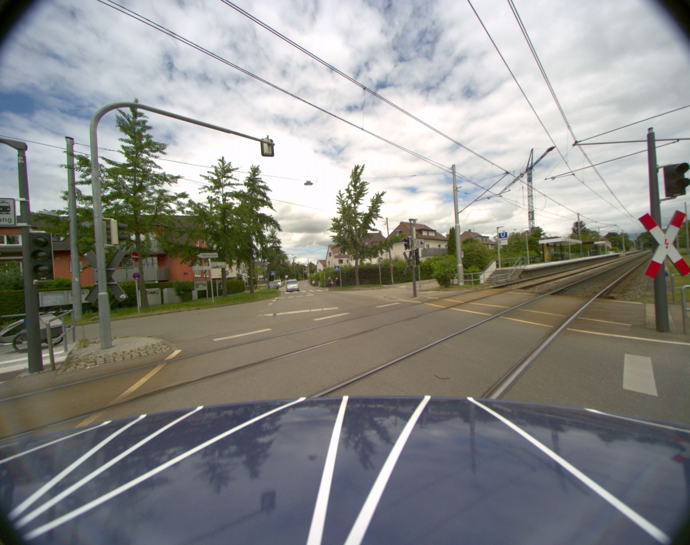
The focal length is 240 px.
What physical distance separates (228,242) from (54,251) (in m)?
19.3

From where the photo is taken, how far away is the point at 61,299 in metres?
14.2

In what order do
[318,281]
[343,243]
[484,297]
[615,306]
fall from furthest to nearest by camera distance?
[318,281]
[343,243]
[484,297]
[615,306]

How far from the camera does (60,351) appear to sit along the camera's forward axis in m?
5.34

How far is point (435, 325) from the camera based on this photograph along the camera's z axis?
6.88 meters

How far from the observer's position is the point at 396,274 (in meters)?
31.0

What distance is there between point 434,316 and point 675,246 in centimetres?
528

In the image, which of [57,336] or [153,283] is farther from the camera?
[153,283]

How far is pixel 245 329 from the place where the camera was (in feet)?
26.5

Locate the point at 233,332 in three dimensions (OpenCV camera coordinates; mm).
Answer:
(-3587, 1807, 7685)

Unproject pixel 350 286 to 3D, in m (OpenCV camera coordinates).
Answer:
(0.54, 1.36, 28.32)

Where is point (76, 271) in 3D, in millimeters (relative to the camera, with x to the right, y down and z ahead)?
(-26737, -374, 23979)

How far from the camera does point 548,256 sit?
32.3m

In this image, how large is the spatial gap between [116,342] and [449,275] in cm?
1607

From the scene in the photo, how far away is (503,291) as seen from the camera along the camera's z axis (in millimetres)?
15230

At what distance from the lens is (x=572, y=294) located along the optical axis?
12.4 m

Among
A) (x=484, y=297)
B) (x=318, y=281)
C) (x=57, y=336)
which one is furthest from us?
(x=318, y=281)

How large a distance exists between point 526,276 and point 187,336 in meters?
26.5

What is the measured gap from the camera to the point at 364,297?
16807 mm

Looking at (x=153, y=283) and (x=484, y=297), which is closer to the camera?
(x=484, y=297)

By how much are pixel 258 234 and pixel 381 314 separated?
17.9m

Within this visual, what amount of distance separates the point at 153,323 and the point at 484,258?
23732mm

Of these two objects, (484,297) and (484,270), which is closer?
(484,297)
